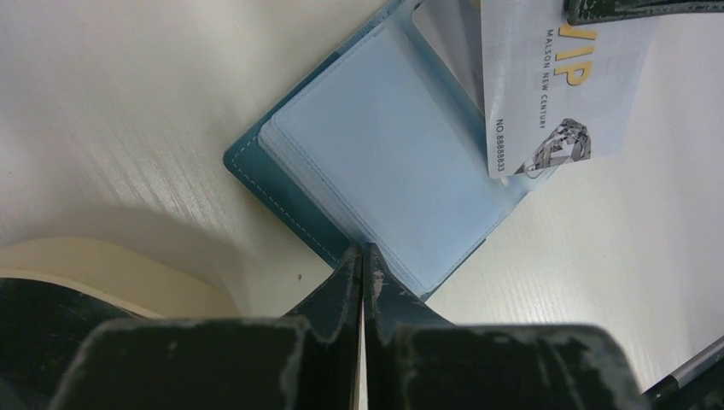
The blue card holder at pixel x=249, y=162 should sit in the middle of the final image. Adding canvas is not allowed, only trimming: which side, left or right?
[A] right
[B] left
[A]

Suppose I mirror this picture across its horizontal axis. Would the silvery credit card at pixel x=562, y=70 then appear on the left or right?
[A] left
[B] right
[B]

